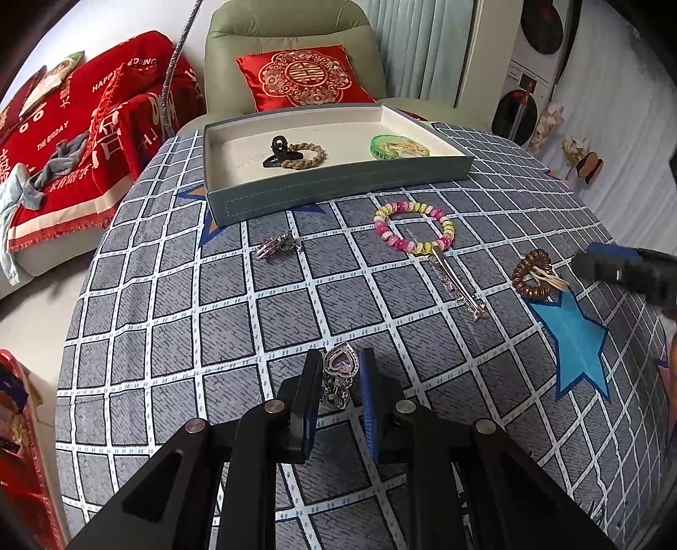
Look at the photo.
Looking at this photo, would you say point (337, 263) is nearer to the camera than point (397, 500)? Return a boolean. false
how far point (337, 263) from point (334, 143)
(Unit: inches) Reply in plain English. Looks like 8.2 inches.
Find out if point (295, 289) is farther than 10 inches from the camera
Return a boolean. false
